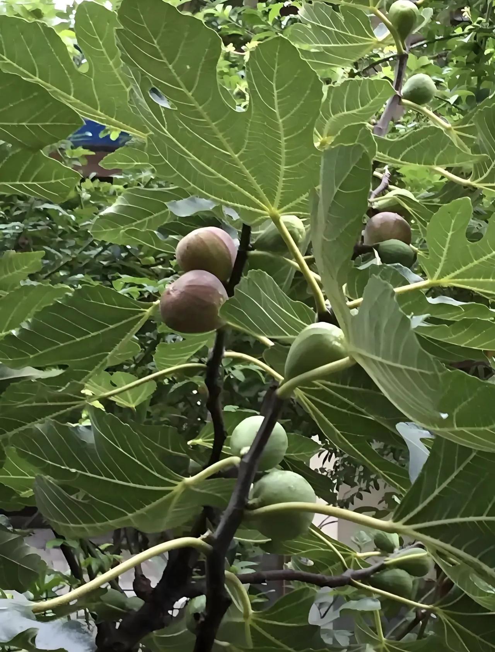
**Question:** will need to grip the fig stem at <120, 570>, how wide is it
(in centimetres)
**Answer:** 0.6 centimetres

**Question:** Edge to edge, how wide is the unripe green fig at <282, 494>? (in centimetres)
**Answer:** 4.5 centimetres

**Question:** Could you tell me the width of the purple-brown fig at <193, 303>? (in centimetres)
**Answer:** 4.6 centimetres

